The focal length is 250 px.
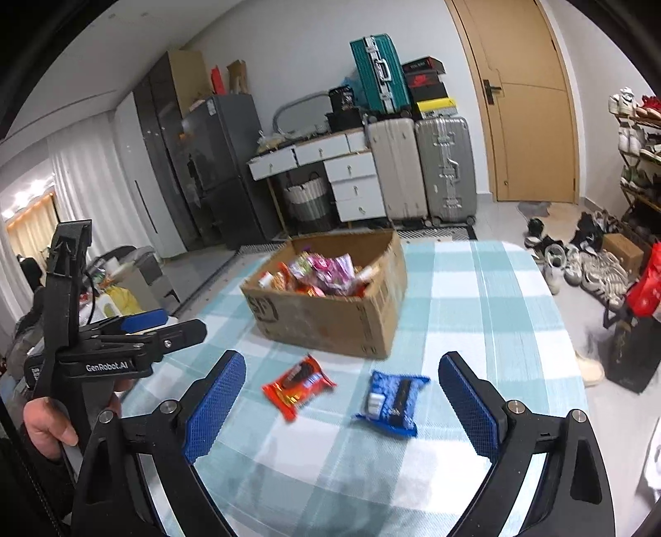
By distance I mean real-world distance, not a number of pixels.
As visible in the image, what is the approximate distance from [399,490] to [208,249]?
2.815 m

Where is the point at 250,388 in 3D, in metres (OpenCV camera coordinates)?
(-0.125, 0.138, 0.311)

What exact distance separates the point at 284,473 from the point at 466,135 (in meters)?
1.673

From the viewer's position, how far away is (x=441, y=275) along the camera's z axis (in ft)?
1.355

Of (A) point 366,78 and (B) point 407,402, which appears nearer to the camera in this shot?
(B) point 407,402

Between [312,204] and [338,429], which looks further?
[312,204]

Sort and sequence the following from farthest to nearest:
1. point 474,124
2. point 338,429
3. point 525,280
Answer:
point 474,124, point 525,280, point 338,429

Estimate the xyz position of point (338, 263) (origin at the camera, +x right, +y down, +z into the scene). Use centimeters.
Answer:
(-0.5, -3.2, 35.0)

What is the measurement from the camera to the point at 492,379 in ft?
0.757

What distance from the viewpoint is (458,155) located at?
4.191ft

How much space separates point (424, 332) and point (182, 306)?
183.9 centimetres

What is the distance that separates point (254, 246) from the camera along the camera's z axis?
84.12 inches

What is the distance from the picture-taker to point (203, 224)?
7.457 feet

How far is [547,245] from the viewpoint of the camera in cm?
94.0

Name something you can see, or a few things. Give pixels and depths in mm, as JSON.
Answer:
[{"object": "blue snack packet", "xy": [393, 403], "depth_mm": 220}, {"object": "red snack packet", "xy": [300, 384], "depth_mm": 264}, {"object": "open cardboard box", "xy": [331, 320], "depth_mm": 288}]

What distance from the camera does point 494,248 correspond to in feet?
1.428

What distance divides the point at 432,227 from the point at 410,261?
1.268m

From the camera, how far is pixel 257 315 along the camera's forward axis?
0.352m
